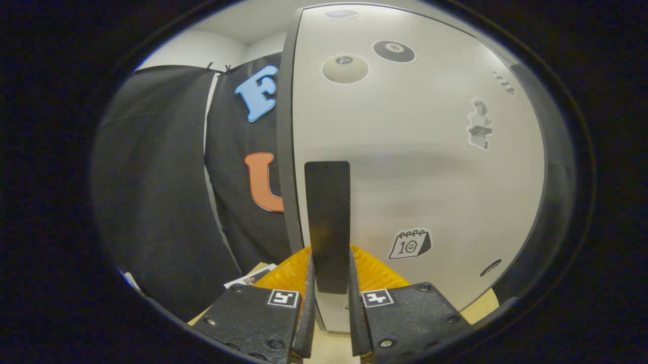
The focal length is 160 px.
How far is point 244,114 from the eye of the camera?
71.1 centimetres

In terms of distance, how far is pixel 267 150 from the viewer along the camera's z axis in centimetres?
71.0

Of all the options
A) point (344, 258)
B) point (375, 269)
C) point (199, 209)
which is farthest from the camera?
point (199, 209)

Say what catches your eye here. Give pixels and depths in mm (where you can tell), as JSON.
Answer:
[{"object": "shoe cabinet door", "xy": [430, 151]}, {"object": "calendar sticker", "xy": [410, 244]}, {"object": "small figure sticker", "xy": [479, 124]}, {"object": "small printed card", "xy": [250, 277], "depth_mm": 480}, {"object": "small square marker", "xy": [283, 298], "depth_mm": 59}]

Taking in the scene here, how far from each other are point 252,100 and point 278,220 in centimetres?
73.5

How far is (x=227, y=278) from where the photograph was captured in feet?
2.319

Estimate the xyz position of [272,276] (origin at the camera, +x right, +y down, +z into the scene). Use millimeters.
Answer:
(-38, 72, 89)

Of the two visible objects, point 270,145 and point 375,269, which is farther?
point 270,145

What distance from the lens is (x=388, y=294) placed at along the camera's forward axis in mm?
60

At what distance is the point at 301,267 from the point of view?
0.351 ft

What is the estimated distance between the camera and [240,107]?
0.708 metres

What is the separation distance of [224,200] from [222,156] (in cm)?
27.0

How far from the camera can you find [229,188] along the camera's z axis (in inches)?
28.79

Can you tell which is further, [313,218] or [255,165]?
[255,165]

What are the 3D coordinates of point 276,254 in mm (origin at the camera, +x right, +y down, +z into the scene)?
(-264, 408, 727)

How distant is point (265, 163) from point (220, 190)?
32.3 centimetres

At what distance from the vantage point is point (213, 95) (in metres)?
0.690

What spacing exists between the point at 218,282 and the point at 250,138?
40.33 inches
